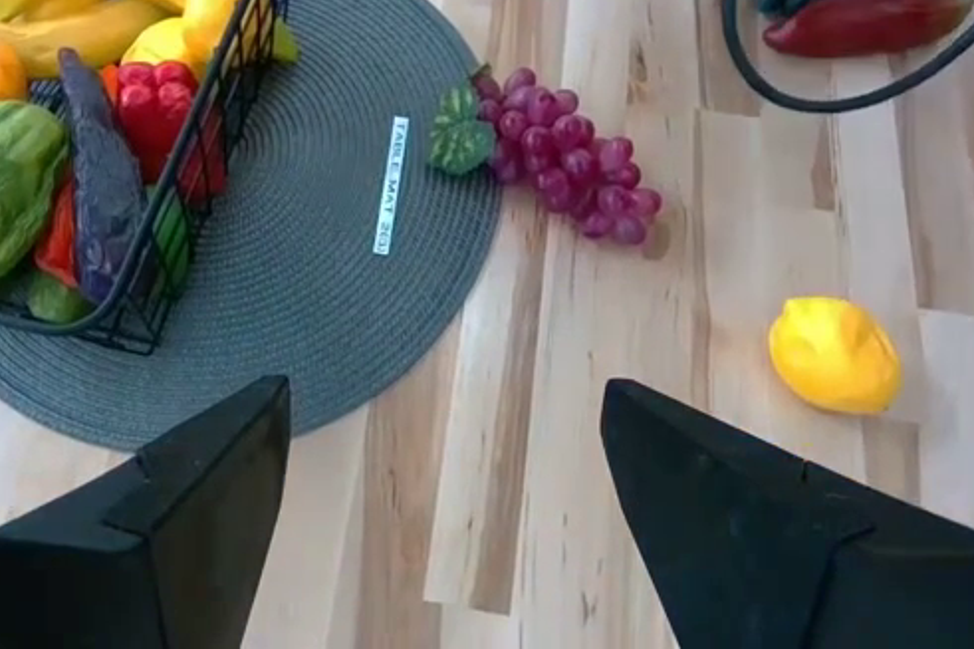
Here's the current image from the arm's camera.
In the image, the sideways direction toward the basket at (125, 332) for the gripper is left.
In this photo, the way the lemon must go, left or right, to reach the basket at (125, 332) is left.
